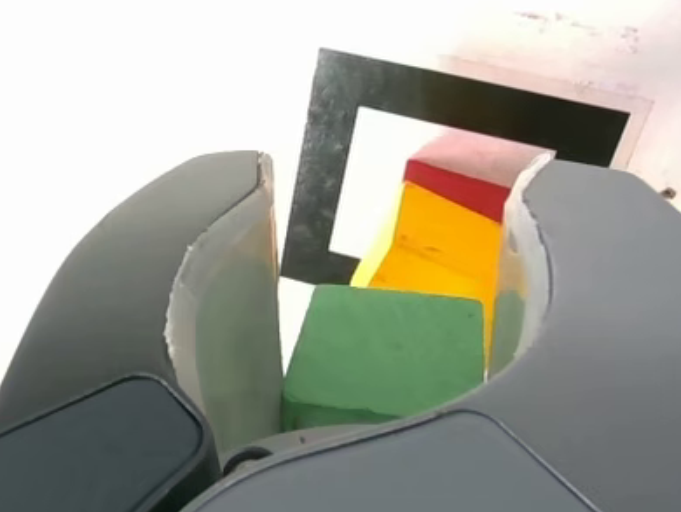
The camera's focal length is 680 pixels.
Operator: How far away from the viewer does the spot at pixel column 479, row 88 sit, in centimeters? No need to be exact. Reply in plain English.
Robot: From where the picture was taken, the spot at pixel column 479, row 88 is about 24 centimeters away.
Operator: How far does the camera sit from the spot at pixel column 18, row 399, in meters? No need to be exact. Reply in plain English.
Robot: Looking through the camera, the spot at pixel column 18, row 399 is about 0.07 meters away.
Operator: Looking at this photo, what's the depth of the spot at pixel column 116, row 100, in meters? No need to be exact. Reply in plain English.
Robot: The estimated depth of the spot at pixel column 116, row 100 from the camera is 0.26 meters.
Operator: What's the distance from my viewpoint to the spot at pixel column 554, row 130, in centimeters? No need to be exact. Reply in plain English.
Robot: The distance between the lens and the spot at pixel column 554, row 130 is 24 centimeters.
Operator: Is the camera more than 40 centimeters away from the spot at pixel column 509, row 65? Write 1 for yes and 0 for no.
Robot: 0
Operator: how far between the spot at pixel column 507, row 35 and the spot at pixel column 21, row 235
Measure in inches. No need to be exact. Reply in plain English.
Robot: The actual distance between the spot at pixel column 507, row 35 and the spot at pixel column 21, row 235 is close to 9 inches.
